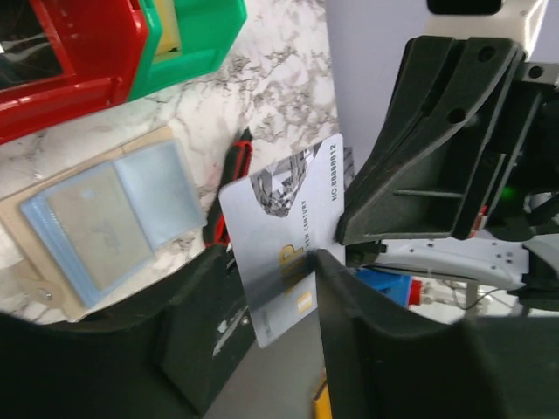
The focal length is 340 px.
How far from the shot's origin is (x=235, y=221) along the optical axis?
0.113 m

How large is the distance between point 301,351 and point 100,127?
50.5 centimetres

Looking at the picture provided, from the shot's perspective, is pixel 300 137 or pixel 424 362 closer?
pixel 424 362

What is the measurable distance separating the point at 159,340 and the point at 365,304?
0.159ft

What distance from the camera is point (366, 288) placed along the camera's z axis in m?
0.096

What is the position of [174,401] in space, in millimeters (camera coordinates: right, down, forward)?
(-27, 46, 84)

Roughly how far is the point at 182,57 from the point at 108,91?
0.252ft

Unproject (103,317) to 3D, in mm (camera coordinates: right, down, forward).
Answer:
(-38, 22, 72)

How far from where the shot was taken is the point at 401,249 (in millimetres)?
485

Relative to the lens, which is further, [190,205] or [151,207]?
[190,205]

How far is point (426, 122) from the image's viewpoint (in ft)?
0.538

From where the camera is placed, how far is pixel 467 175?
0.176 metres

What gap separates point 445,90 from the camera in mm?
173

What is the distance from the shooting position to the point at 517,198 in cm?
25.6

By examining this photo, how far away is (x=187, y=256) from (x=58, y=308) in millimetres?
136

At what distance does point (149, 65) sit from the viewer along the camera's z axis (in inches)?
9.51

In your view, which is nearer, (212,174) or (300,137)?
(212,174)
